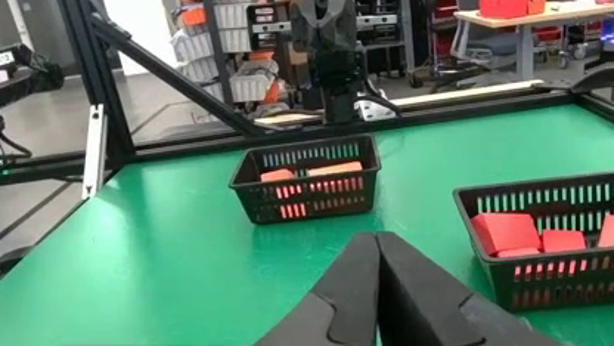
distant one of the spot at (554, 36), the spot at (384, 148)	The spot at (554, 36)
more distant: the spot at (291, 318) or the spot at (481, 73)	The spot at (481, 73)
the spot at (47, 297) z-depth	0.43 m
depth reading for the spot at (602, 36)	3.46 m
